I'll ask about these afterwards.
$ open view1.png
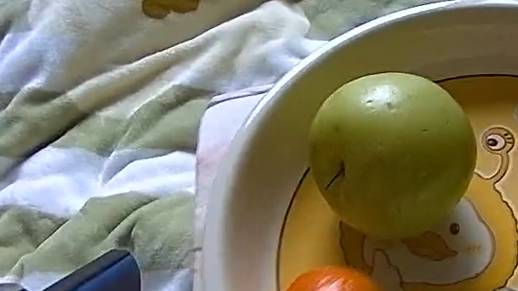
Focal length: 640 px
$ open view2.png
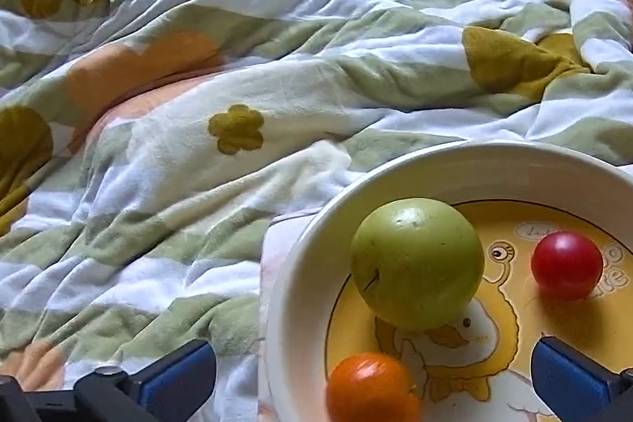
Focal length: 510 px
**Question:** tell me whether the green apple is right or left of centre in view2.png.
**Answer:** Right

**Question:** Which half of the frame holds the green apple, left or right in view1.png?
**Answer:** Right

